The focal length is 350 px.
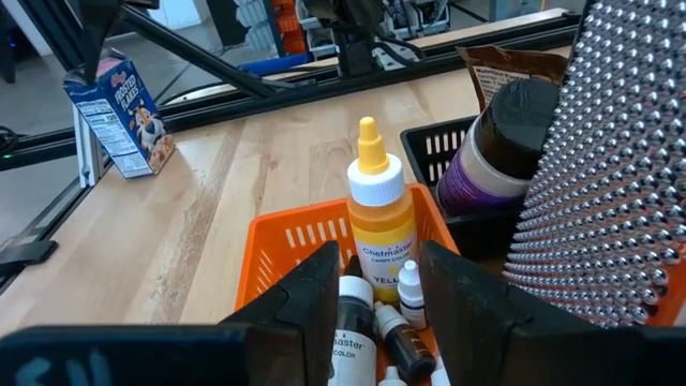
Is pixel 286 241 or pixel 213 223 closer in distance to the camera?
pixel 286 241

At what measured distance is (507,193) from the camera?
0.177m

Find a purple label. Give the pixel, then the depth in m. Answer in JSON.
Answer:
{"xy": [472, 187], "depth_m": 0.191}

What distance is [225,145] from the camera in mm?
447

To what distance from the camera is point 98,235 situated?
1.128 feet

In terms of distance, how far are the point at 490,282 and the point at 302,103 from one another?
18.28 inches

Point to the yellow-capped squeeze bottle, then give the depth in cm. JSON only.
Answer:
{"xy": [377, 214], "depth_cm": 17.0}

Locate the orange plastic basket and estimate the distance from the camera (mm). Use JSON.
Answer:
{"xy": [281, 238], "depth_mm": 226}

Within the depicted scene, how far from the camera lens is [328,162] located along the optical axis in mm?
368

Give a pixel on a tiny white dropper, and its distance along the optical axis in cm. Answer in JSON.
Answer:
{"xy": [411, 292], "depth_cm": 18.2}

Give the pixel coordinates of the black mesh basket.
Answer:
(442, 145)

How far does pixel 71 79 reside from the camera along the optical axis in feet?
1.132

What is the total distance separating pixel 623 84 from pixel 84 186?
528 millimetres

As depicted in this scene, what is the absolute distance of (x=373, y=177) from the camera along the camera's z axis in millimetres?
165

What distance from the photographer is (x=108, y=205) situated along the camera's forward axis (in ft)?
1.262

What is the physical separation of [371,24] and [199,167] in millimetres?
290

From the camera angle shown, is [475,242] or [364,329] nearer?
[364,329]

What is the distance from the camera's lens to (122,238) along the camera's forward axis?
33.1cm

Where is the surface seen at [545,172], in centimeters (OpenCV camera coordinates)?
(7.3, -0.9, 12.6)

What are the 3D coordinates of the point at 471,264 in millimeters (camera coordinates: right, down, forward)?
(31, 17, 85)

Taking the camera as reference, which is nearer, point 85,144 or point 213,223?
point 213,223

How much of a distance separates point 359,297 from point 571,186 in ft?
0.396

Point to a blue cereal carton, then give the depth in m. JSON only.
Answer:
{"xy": [119, 113], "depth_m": 0.369}
